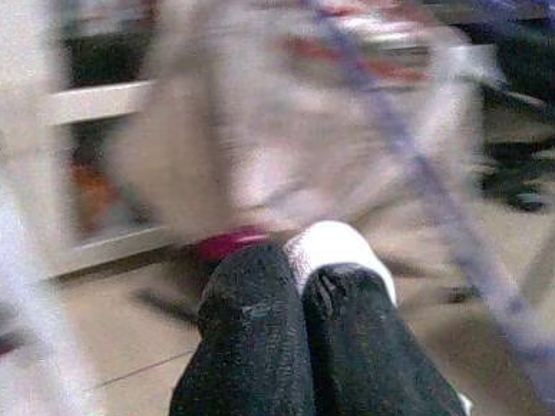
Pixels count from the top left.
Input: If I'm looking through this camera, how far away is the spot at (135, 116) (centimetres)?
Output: approximately 81.2 centimetres
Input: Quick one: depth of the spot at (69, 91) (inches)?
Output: approximately 41.3 inches
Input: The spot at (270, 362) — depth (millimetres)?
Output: approximately 65 millimetres
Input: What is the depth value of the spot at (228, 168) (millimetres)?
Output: approximately 727 millimetres
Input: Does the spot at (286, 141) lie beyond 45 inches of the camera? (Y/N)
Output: N
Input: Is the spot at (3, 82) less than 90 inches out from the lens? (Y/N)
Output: Y
